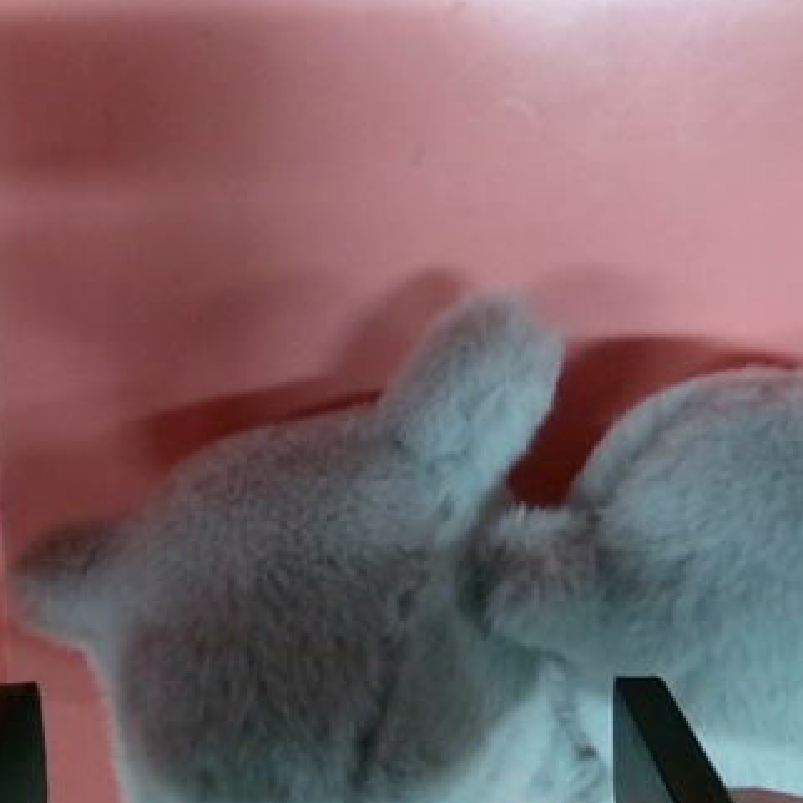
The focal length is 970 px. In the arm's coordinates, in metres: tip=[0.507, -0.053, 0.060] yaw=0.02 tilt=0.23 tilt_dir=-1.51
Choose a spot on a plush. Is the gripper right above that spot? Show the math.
Plush: at (355, 654)
Spot straight below the gripper: (329, 696)
Offset right in the image ≈ 0.004 m
Offset up in the image ≈ 0.011 m
Image right, in the arm's axes = (cos(yaw), sin(yaw)) = (cos(0.02), sin(0.02)) = (1.000, 0.020)
Image up, in the arm's axes = (-sin(yaw), cos(yaw)) = (-0.020, 1.000)
Move = offset right × image right + offset up × image up = 0.004 × (1.000, 0.020) + 0.011 × (-0.020, 1.000) = (0.004, 0.011) m
Goal = tip + move = (0.507, -0.053) + (0.004, 0.011) = (0.511, -0.042) m
Length of the move = √(0.004² + 0.011²) = 0.012 m
Lined up (within 0.02 m)? 0.012 < 0.02, so yes
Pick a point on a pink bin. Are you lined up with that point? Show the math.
Pink bin: at (68, 103)
Spot straight below the gripper: (329, 696)
Offset right in the image ≈ -0.050 m
Offset up in the image ≈ 0.093 m
Image right, in the arm's axes = (cos(yaw), sin(yaw)) = (cos(0.02), sin(0.02)) = (1.000, 0.020)
Image up, in the arm's axes = (-sin(yaw), cos(yaw)) = (-0.020, 1.000)
Move = offset right × image right + offset up × image up = -0.050 × (1.000, 0.020) + 0.093 × (-0.020, 1.000) = (-0.052, 0.092) m
Goal = tip + move = (0.507, -0.053) + (-0.052, 0.092) = (0.455, 0.039) m
Length of the move = √((-0.052)² + 0.092²) = 0.106 m
Lined up (within 0.02 m)? 0.106 ≥ 0.02, so no
